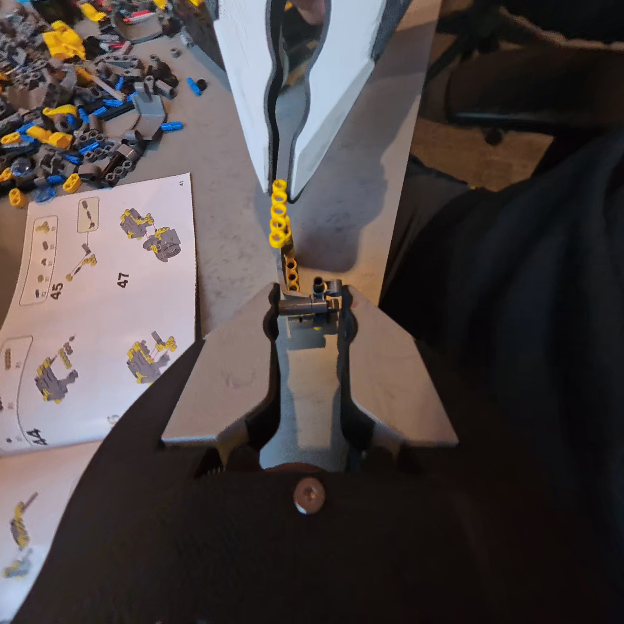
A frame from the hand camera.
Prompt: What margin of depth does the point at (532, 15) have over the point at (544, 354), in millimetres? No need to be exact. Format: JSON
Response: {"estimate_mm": 87}

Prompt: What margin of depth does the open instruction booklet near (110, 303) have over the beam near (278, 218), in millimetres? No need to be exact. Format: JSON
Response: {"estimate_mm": 47}

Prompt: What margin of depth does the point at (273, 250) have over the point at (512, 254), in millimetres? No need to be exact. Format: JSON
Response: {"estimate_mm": 41}

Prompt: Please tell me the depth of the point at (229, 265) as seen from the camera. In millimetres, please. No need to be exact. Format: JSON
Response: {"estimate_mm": 185}

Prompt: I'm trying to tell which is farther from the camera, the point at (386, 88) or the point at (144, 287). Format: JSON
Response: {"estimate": "point at (386, 88)"}

